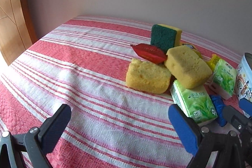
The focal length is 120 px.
- How far is the red wrapper located at column 149, row 53 from me, looking through this camera? No need to be exact.
- around 0.17 m
- I'm wondering whether the red wrapper located at column 149, row 53 is less wide than 0.038 m.
- yes
